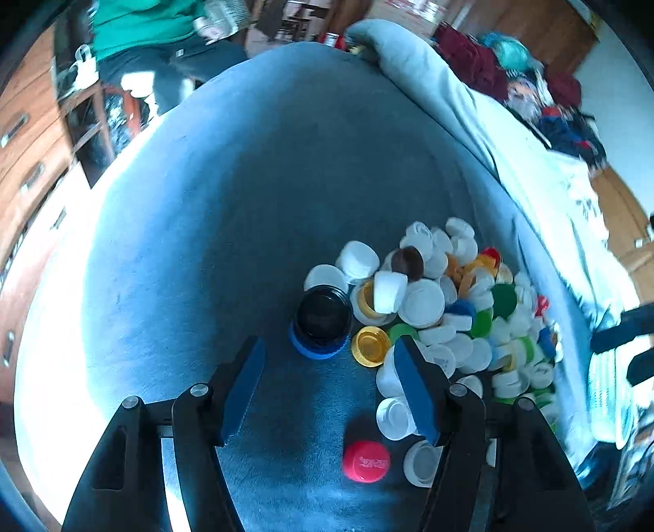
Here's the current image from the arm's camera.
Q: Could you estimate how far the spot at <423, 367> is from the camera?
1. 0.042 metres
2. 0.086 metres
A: 2
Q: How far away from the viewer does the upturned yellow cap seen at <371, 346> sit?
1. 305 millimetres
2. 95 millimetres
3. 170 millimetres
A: 3
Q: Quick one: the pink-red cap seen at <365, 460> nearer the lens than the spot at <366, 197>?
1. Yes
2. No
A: 1
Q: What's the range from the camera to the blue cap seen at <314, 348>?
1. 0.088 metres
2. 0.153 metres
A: 2
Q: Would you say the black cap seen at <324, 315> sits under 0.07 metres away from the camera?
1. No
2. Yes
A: 1
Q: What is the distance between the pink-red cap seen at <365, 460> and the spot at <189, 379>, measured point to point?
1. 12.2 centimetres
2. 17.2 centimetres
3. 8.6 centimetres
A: 1
